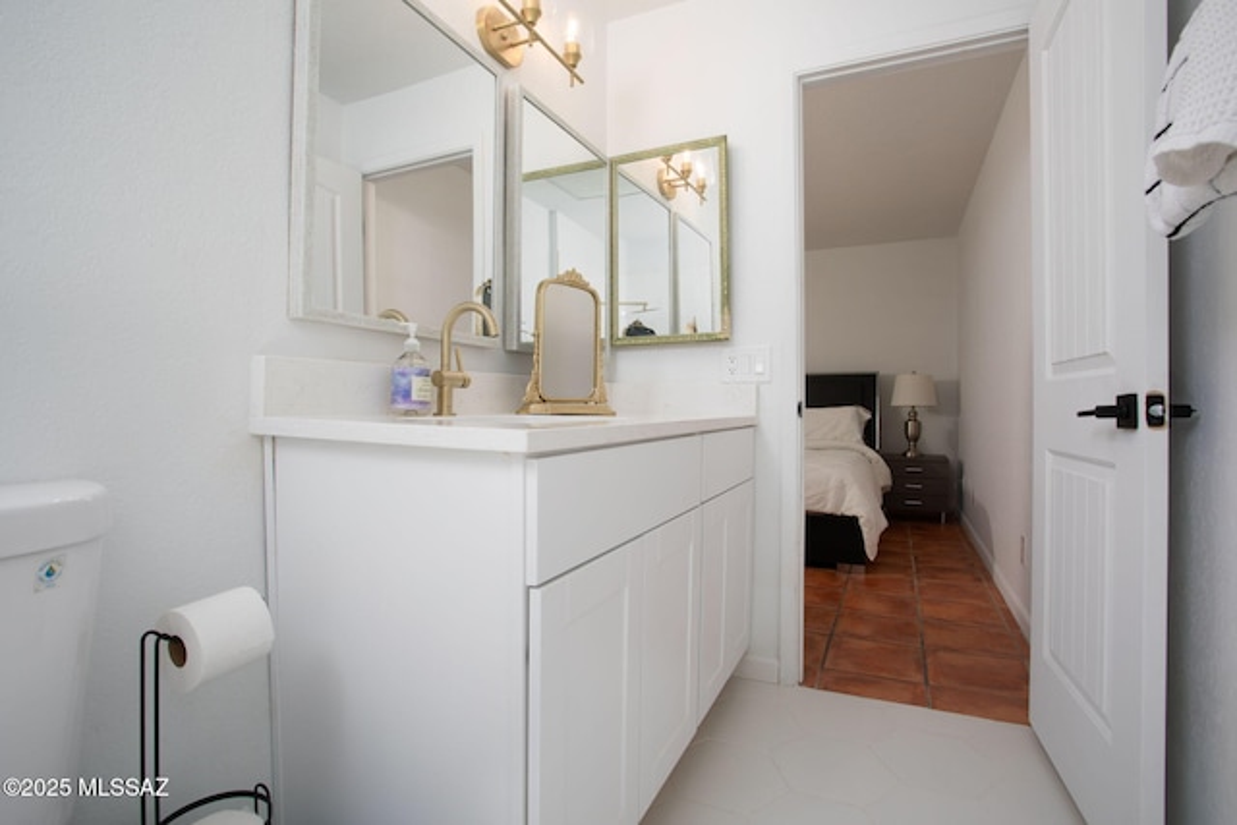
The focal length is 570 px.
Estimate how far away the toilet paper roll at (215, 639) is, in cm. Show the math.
Edge pixels: (174, 665), (273, 627)
Actual span ≈ 13.8 cm
Span in the image = √((273 − 174)² + (665 − 627)²) = 106 px
Depth = focal length × actual span / span in the image = 570 × 13.8 / 106 = 74.2 cm
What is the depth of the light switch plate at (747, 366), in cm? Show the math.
Edge pixels: (723, 364), (771, 364)
Actual span ≈ 16.4 cm
Span in the image = 771 − 723 = 48 px
Depth = focal length × actual span / span in the image = 570 × 16.4 / 48 = 194.8 cm
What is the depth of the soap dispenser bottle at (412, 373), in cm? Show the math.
Edge pixels: (412, 322), (412, 414)
Actual span ≈ 19.5 cm
Span in the image = 414 − 322 = 92 px
Depth = focal length × actual span / span in the image = 570 × 19.5 / 92 = 120.8 cm
